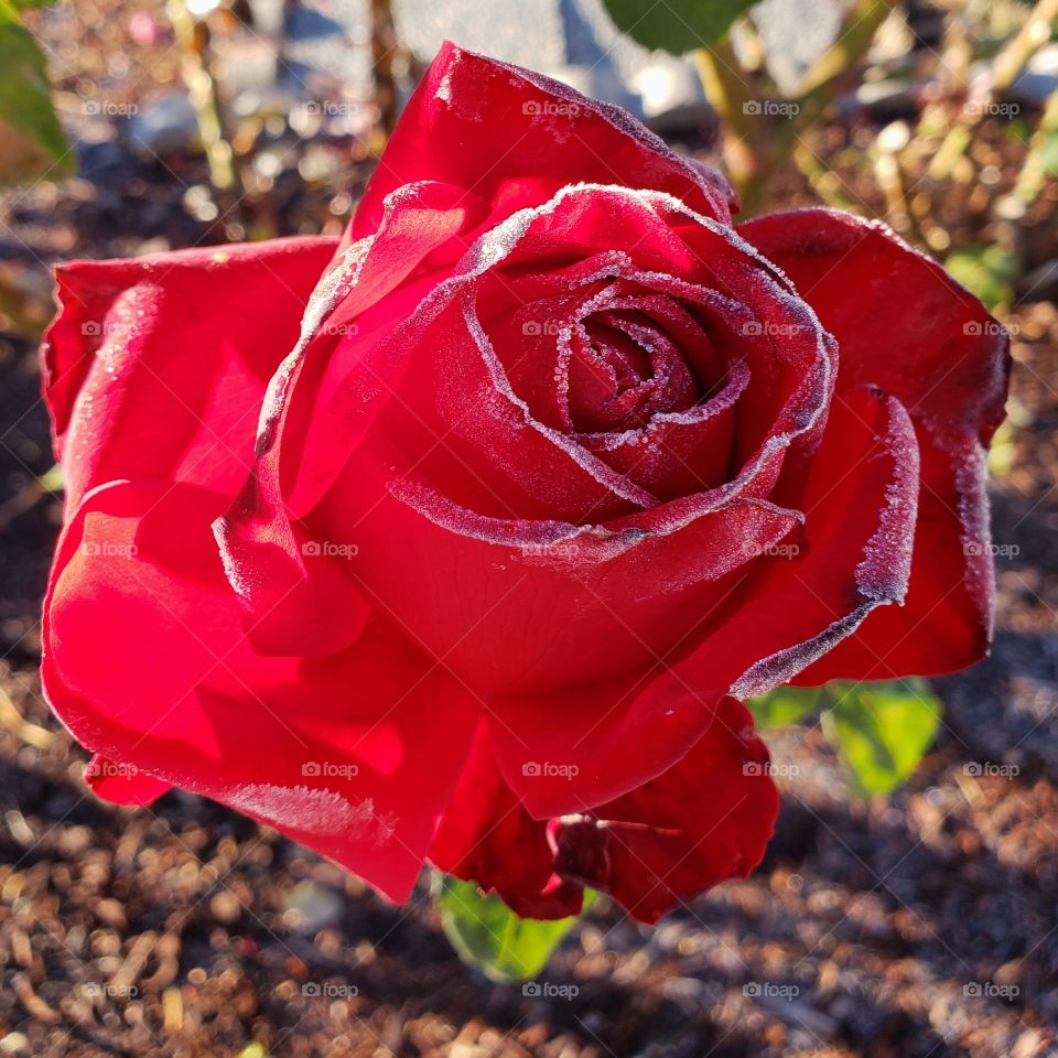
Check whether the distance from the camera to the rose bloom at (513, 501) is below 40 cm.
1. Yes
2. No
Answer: 1
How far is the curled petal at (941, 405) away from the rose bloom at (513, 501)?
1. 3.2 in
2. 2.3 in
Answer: 2
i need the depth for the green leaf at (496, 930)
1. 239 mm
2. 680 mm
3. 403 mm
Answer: 1
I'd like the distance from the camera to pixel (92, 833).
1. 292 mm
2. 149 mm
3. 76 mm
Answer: 1
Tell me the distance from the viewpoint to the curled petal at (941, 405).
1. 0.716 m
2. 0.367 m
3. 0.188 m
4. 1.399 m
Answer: 3
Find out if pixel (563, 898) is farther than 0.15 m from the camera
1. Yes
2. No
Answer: 1
